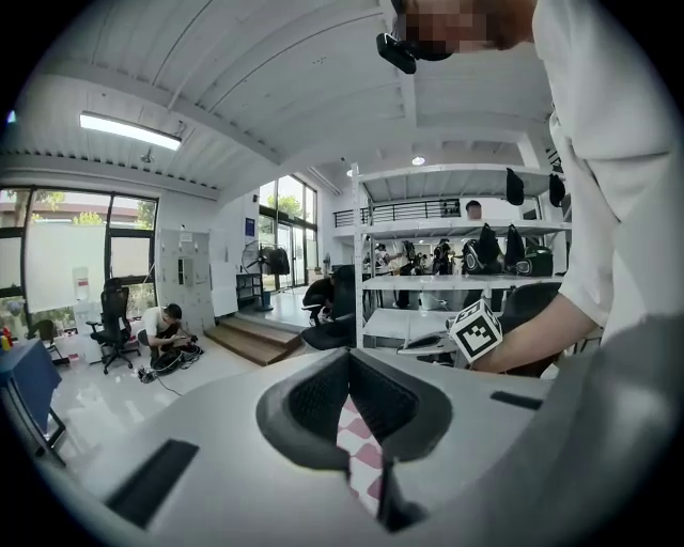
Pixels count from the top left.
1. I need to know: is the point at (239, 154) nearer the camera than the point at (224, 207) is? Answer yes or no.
Yes.
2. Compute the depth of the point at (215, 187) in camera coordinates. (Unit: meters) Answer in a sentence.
The distance from the camera to the point at (215, 187) is 2.55 meters.
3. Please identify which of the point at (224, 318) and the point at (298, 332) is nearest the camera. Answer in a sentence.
The point at (224, 318) and the point at (298, 332) differ in depth, and the closer of them is the point at (298, 332).
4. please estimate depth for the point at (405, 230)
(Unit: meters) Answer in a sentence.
In camera coordinates, the point at (405, 230) has a depth of 1.12 meters.
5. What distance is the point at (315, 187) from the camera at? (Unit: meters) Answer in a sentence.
The range from the camera to the point at (315, 187) is 6.70 meters.
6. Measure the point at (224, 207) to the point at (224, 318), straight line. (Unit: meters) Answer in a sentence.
The vector from the point at (224, 207) to the point at (224, 318) has a length of 2.38 meters.
